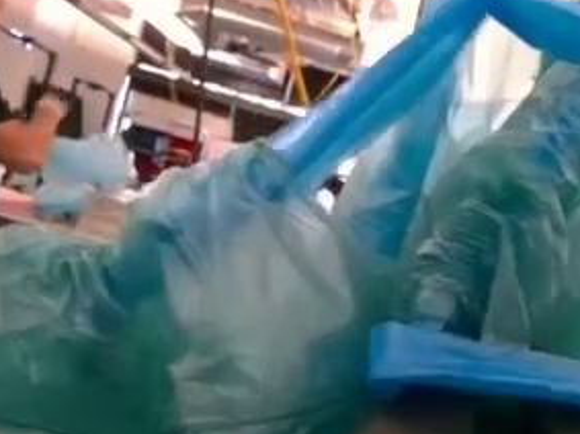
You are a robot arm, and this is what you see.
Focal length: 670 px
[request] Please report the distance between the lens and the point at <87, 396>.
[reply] 12.5 centimeters
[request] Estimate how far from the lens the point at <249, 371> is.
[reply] 11.3 centimeters
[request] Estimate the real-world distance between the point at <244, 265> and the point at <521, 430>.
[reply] 5.8 centimeters
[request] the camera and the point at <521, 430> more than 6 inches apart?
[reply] no
